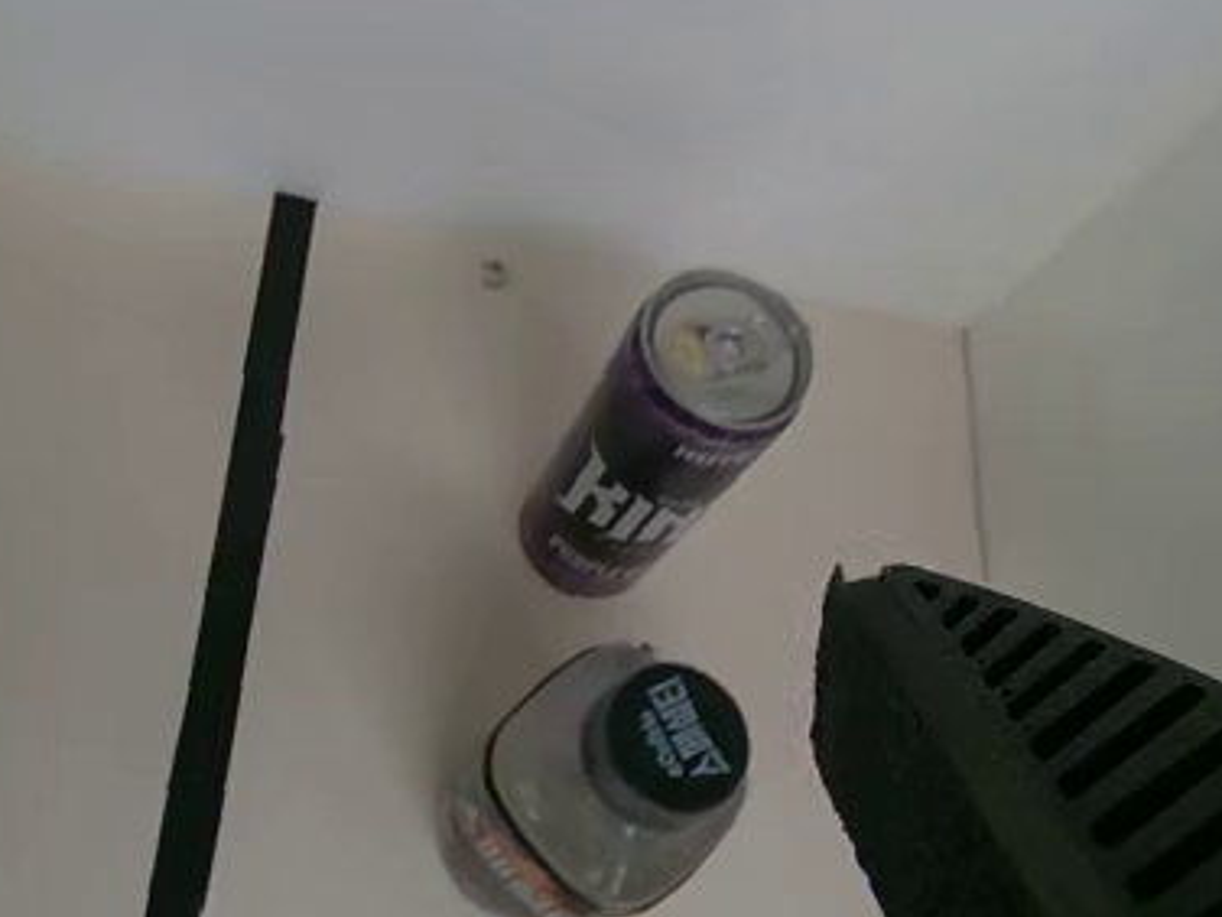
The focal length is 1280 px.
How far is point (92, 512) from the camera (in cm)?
47.7
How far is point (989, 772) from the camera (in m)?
0.085
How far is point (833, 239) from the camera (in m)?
0.542
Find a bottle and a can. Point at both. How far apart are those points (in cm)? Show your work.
Bottle: at (570, 804), depth ≈ 33.6 cm
Can: at (664, 440), depth ≈ 38.3 cm
Offset in the image plane ≈ 10.4 cm
Depth offset = 38.3 - 33.6 = 4.7 cm
Total distance = sqrt(offset in the image plane^2 + depth offset^2) = sqrt(10.4^2 + 4.7^2) = 11.4 cm
